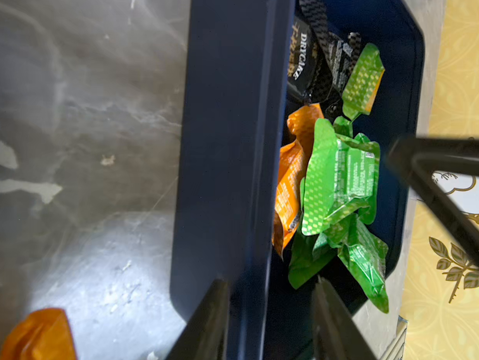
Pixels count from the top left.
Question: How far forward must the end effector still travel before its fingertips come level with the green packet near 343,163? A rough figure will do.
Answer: To be level with the green packet near 343,163, the gripper must still advance 9cm.

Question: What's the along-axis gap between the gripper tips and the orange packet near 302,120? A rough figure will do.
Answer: Moving straight along its axis, the tool tip reaches the level of the orange packet near 302,120 after 10cm.

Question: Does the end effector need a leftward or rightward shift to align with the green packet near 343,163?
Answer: The green packet near 343,163 lies to the gripper's right.

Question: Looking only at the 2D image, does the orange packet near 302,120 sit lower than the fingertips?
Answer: No.

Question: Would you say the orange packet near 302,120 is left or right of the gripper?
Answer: The lateral correction needed for the orange packet near 302,120 is to the right.

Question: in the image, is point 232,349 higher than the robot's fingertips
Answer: No.

